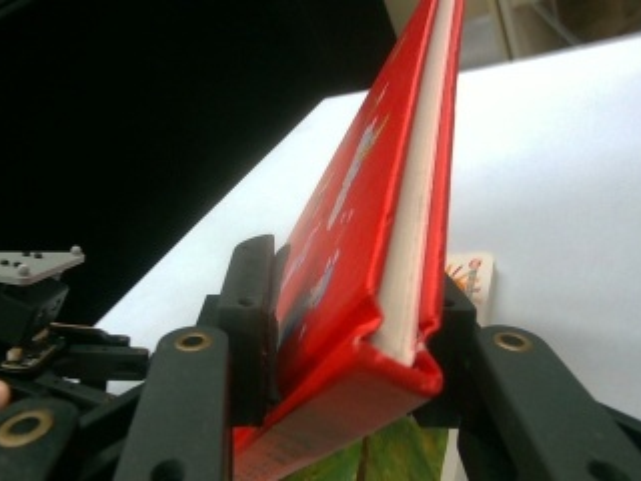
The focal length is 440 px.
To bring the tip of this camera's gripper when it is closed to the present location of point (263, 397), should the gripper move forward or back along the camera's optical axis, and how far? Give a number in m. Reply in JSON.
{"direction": "back", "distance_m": 0.038}

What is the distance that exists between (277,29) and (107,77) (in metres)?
0.592

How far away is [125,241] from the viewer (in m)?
1.102

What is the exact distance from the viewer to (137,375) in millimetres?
274

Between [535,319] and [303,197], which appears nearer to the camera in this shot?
[535,319]

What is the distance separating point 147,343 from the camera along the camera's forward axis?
37.7 centimetres

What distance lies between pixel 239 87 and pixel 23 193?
0.680 metres

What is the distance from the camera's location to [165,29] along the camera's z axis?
1146 mm

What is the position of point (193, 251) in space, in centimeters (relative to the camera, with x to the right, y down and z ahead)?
(-13.9, 1.2, 46.4)

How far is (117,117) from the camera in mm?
1072

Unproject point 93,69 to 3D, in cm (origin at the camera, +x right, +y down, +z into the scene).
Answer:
(-55.9, -42.1, 102.2)

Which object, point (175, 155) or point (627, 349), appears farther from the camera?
point (175, 155)

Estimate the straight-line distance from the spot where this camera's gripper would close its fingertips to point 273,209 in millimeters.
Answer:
339

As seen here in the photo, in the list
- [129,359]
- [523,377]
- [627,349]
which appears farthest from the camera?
[129,359]

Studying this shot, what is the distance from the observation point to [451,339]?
0.078m

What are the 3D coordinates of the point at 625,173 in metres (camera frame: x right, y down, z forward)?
(0.175, -0.039, 0.264)

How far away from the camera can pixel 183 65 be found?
1.189 metres

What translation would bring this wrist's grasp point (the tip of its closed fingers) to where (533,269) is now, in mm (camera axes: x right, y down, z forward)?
(115, 9, 133)

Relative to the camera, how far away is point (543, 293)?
0.232 meters

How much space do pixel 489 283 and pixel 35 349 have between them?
0.254m

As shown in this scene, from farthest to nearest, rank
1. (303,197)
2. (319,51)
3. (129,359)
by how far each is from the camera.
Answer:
(319,51) > (303,197) > (129,359)

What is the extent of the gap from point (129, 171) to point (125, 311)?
76.8 centimetres

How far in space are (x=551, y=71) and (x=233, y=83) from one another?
3.555ft

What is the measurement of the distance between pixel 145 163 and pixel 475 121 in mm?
965

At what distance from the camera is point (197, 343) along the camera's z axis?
0.069 metres

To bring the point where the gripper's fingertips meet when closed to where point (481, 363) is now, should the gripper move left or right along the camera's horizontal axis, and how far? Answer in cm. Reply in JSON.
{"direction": "right", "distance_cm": 2.5}

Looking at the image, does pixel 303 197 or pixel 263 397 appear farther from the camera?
pixel 303 197
